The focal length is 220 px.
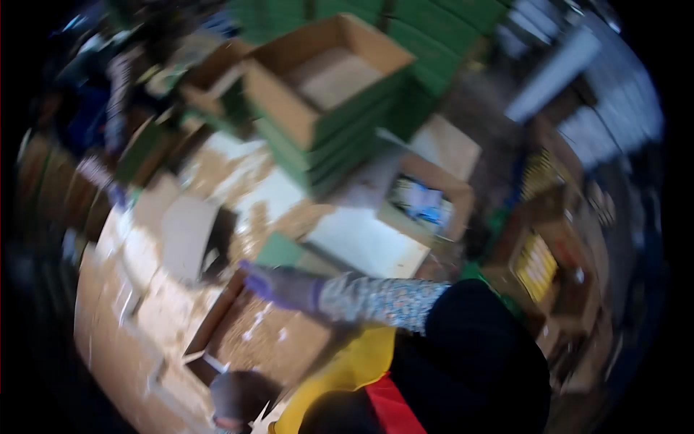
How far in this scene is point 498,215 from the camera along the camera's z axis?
1.264 m

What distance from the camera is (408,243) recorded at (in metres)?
0.666

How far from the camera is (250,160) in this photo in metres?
0.738

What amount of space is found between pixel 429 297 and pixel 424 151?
0.598m

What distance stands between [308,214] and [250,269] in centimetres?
34.4

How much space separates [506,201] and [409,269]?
1261mm

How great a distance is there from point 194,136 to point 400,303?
854 mm

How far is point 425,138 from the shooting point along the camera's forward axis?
759 mm

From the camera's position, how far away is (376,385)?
19.0 centimetres

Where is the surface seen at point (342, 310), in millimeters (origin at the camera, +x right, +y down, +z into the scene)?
(3, 148, 308)

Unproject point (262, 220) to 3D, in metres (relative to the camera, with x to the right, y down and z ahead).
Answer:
(-0.244, 0.030, 0.670)

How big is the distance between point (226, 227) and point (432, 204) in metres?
0.659

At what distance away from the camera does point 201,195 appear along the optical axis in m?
0.689

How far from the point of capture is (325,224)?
0.682 metres

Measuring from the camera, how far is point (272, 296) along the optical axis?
0.323 m

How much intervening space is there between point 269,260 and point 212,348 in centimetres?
25.9

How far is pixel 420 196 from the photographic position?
65.7 centimetres

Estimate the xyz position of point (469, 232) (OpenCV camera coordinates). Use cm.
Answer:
(87.5, 15.0, 132.3)
